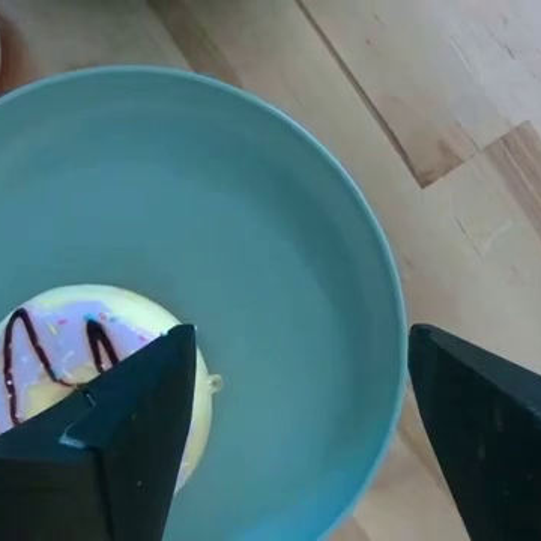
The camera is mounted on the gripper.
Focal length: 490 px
Q: Report the distance the white donut at [53, 353] lies ahead of the fingertips along the gripper's heading. I need it in cm. Return JSON.
A: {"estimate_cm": 4.0}
Q: Would you say the white donut at [53, 353] is left or right of the gripper? Return JSON.
A: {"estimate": "left"}
